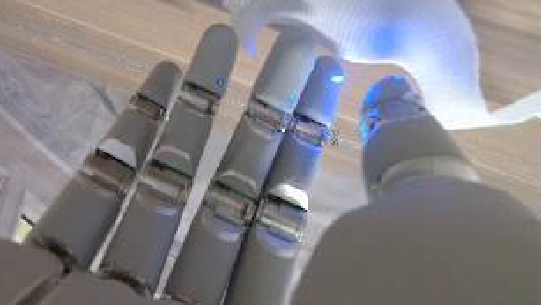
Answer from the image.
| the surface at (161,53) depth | 0.266m |
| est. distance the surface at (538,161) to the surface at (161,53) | 0.220m |
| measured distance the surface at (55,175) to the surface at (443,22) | 0.616m |
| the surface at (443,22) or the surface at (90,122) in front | The surface at (443,22) |
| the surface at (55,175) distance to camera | 0.589m |
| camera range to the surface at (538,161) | 0.220m |
